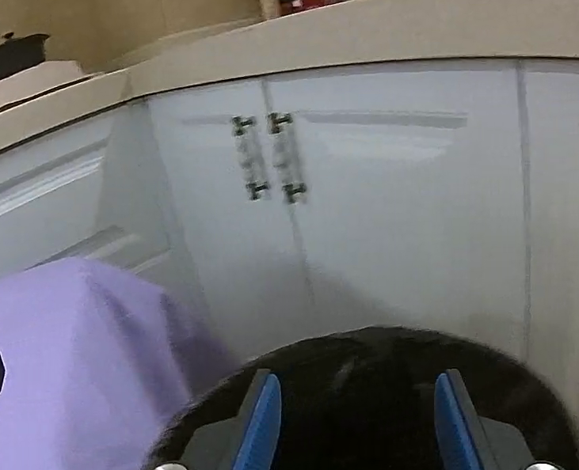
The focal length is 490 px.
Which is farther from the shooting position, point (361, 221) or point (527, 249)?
point (361, 221)

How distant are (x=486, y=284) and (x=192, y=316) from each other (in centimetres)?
32.8

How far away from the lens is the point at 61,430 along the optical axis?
0.775 ft

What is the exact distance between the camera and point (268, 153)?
64.3cm

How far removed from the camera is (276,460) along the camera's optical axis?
36.8 cm

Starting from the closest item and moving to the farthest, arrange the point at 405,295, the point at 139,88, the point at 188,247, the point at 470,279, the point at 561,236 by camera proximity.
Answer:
1. the point at 561,236
2. the point at 470,279
3. the point at 405,295
4. the point at 139,88
5. the point at 188,247

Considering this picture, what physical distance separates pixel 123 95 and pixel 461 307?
0.706m

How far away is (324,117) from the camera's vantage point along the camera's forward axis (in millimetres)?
539

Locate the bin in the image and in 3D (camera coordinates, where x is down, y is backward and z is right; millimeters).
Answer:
(549, 426), at (115, -246, 153)

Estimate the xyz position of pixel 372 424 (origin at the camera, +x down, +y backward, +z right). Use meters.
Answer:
(0.155, -0.373, 0.065)

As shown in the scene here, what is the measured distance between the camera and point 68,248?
861mm

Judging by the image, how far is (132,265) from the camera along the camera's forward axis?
0.953 meters

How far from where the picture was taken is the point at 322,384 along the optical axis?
373mm

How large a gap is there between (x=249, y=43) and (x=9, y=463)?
0.498 metres

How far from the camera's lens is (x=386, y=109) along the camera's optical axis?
0.465 meters

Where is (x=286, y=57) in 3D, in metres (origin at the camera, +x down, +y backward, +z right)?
(-0.197, -0.517, -0.007)

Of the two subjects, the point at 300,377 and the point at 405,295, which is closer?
the point at 300,377

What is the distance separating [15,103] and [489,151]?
2.608 ft
